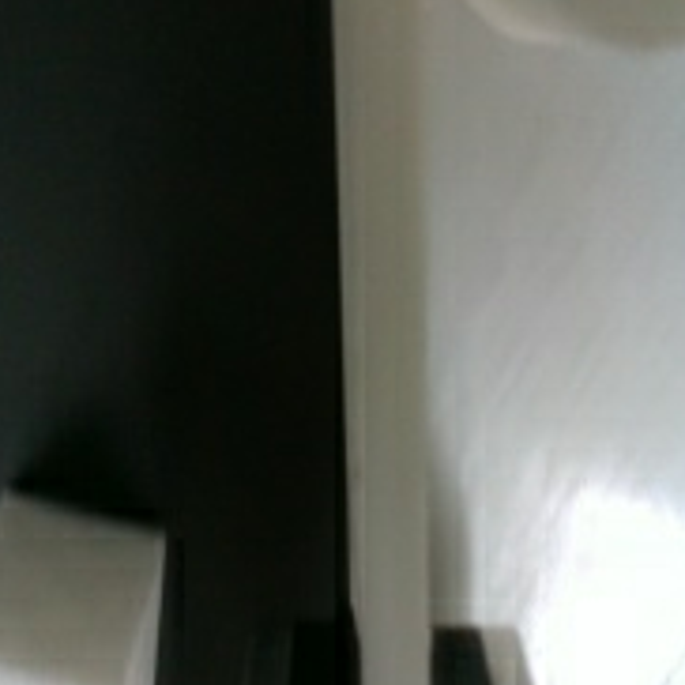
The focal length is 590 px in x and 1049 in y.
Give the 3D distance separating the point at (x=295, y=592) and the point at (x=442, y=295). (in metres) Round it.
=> Around 0.04 metres.
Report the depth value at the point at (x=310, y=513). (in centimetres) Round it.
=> Around 12 centimetres.
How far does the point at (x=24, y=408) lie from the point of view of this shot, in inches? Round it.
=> Around 4 inches.
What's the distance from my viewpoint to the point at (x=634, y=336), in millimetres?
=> Around 116 millimetres.
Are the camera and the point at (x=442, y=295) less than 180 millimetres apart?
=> Yes.
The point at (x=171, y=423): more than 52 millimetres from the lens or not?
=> Yes.
